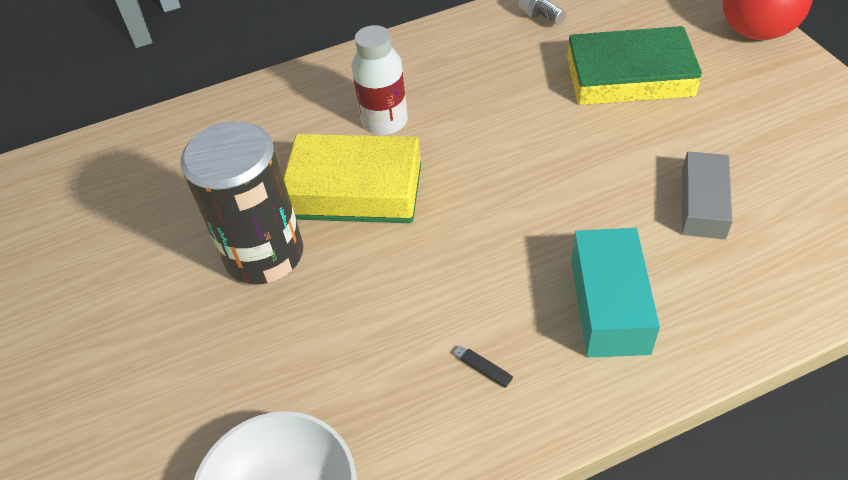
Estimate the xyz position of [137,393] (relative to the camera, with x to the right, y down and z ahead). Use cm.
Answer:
(-20.9, 11.2, 57.6)

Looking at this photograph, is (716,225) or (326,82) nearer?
(716,225)

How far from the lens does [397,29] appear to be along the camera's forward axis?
82.5cm

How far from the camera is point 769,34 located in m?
0.74

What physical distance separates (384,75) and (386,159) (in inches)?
2.98

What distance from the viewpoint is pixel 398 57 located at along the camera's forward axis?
68.7 centimetres

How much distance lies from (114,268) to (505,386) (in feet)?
1.10

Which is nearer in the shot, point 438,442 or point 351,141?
point 438,442

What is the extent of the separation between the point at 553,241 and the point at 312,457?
255 millimetres

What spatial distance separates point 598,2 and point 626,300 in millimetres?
406

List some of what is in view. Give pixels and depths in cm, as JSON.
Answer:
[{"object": "block", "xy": [706, 195], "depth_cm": 62.6}, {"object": "bottle", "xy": [379, 82], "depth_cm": 67.9}]

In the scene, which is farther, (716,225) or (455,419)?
(716,225)

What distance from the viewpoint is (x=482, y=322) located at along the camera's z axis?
59.4 cm

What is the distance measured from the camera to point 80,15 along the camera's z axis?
2333mm

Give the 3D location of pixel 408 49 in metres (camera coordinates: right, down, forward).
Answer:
(-0.016, -0.194, 0.803)

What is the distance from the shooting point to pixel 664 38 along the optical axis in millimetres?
742

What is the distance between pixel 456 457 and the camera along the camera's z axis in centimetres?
52.9

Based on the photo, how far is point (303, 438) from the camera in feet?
1.74
